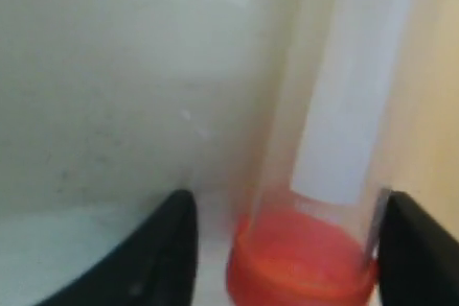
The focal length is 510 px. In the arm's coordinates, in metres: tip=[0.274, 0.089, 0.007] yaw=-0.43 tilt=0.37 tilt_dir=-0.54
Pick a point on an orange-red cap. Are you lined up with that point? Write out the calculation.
Orange-red cap: at (300, 291)
Going straight down, the gripper lands at: (290, 229)
Error right in the image ≈ -0.007 m
Error up in the image ≈ 0.002 m
Image right, in the arm's axes = (cos(yaw), sin(yaw)) = (cos(-0.43), sin(-0.43)) = (0.909, -0.417)
Image up, in the arm's axes = (-sin(yaw), cos(yaw)) = (0.417, 0.909)
Move = error right * image right + error up * image up = -0.007 * (0.909, -0.417) + 0.002 * (0.417, 0.909) = (-0.006, 0.005) m
Goal = tip + move = (0.274, 0.089) + (-0.006, 0.005) = (0.268, 0.094) m
Length of the move = sqrt((-0.006)^2 + 0.005^2) = 0.008 m
Lined up (within 0.02 m)? 0.008 < 0.02, so yes
